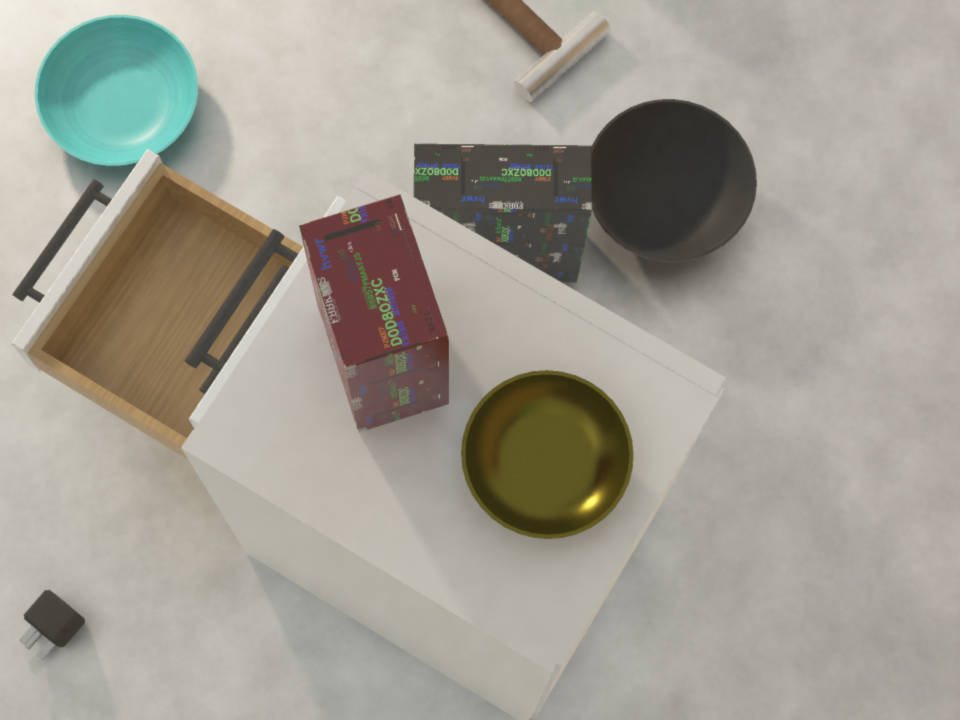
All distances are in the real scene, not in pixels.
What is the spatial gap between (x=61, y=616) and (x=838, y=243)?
0.821 metres

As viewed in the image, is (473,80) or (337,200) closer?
(337,200)

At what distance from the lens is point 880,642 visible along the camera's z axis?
177.3cm

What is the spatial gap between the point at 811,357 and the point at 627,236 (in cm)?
21.2

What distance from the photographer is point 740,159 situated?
184.9 centimetres

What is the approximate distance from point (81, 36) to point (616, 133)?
53.8cm

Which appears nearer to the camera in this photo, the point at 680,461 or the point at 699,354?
the point at 680,461

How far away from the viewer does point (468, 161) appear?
1671 mm

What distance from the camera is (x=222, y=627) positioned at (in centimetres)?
176.8

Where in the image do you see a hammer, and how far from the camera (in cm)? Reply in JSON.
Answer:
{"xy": [549, 44], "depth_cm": 190.1}

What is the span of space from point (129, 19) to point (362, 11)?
9.15 inches

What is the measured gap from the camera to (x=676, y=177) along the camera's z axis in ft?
6.194

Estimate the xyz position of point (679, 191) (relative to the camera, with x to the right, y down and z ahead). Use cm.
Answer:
(19.7, -16.6, 188.4)

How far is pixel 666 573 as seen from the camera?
1788 millimetres

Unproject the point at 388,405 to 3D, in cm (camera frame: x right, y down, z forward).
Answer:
(-6.3, 3.1, 131.5)

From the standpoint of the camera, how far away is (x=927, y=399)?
1836 millimetres

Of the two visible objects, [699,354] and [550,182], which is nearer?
[550,182]

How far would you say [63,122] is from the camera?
1.883 meters

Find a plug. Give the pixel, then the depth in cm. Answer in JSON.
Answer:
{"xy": [51, 622], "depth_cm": 172.6}
